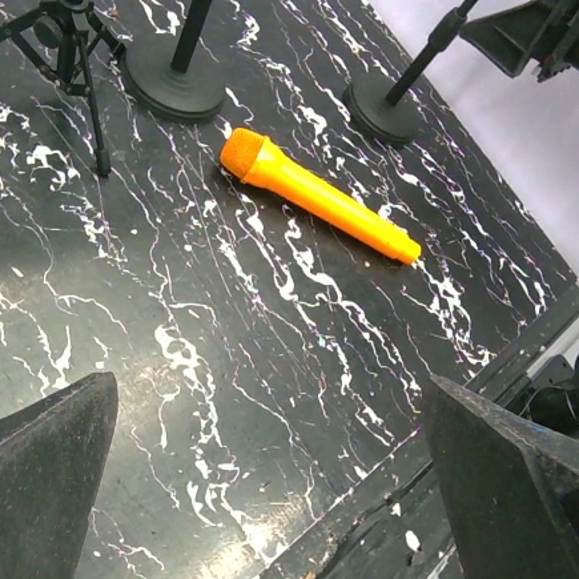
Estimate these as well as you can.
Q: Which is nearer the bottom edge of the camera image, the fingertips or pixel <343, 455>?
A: Pixel <343, 455>.
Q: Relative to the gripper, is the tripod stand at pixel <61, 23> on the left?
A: Yes.
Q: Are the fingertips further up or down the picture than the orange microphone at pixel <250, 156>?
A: Down.
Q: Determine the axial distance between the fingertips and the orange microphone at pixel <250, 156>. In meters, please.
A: 0.354
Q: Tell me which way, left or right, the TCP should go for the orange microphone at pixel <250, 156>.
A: left
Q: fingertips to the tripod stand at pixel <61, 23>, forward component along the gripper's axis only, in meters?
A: 0.350
